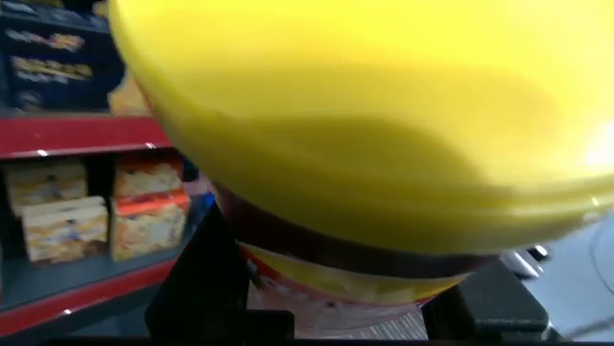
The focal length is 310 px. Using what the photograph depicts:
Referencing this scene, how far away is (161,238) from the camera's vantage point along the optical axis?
1.996 feet

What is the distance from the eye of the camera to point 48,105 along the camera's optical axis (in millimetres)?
301

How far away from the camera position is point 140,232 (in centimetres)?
56.5

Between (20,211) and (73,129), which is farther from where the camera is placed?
(20,211)

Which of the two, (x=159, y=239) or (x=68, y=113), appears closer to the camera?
(x=68, y=113)

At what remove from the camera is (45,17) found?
264 millimetres

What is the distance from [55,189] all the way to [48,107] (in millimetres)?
308

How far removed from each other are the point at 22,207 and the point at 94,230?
0.11m

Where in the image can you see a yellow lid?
(365, 115)

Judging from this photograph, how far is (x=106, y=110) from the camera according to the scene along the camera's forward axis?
33.1 centimetres

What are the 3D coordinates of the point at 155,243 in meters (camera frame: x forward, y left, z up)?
(0.609, 0.285, -0.137)

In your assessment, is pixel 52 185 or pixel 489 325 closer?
pixel 489 325

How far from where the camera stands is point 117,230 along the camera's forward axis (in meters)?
0.54

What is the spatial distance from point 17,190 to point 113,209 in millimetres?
139

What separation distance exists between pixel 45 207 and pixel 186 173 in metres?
0.24

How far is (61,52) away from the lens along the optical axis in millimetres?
279

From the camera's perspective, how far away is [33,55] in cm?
27.0

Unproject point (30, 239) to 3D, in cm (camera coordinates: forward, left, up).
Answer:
(48.9, 42.2, -10.4)
